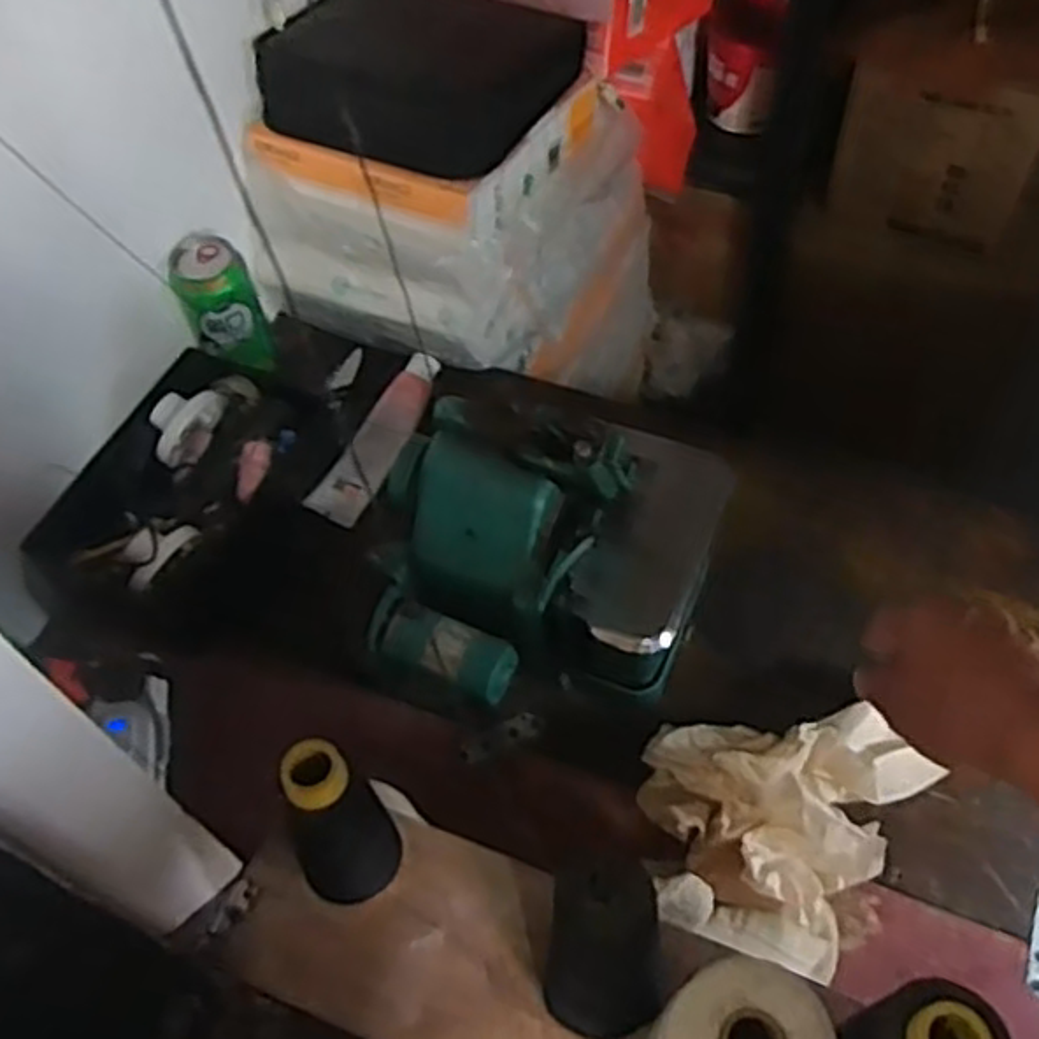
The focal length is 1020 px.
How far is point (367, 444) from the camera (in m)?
0.935
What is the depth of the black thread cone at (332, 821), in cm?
47.0
